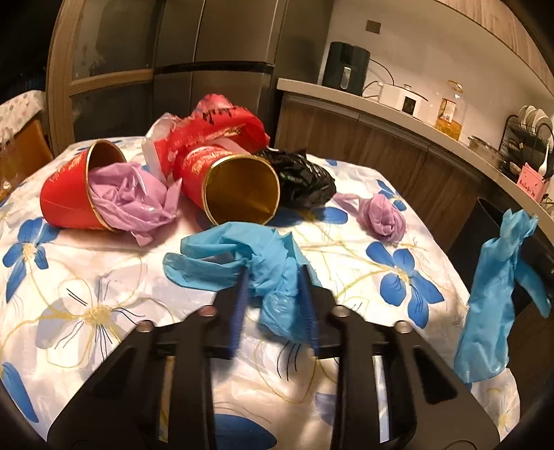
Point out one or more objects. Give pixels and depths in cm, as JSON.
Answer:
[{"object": "small lilac plastic wad", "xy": [381, 218], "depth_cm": 19.3}, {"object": "red printed plastic bag", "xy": [215, 125], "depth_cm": 16.2}, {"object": "crumpled black plastic bag", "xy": [301, 180], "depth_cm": 17.5}, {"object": "lilac plastic bag", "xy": [132, 201], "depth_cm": 12.8}]

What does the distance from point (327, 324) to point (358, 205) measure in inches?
7.83

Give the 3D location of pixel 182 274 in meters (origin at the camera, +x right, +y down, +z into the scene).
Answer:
(-0.061, 0.036, 0.127)

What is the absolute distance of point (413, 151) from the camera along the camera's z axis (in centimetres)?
63.2

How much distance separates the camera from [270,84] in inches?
26.88

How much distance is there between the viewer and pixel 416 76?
2.643 ft

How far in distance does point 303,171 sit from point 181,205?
11.6cm

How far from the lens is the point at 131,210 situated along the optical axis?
120mm

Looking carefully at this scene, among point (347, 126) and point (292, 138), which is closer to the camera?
point (347, 126)

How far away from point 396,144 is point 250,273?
30.65 inches

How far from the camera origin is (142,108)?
3.018 ft

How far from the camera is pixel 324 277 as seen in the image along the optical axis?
0.487 feet

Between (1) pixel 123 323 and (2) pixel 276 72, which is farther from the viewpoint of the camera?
(2) pixel 276 72

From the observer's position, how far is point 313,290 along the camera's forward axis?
94mm

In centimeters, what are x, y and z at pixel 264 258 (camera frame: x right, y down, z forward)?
(-0.5, 2.1, 11.3)

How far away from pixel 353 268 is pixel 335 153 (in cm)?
71.6

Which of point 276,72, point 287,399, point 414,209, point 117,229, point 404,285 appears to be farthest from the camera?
point 414,209

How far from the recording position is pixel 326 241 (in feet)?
0.593
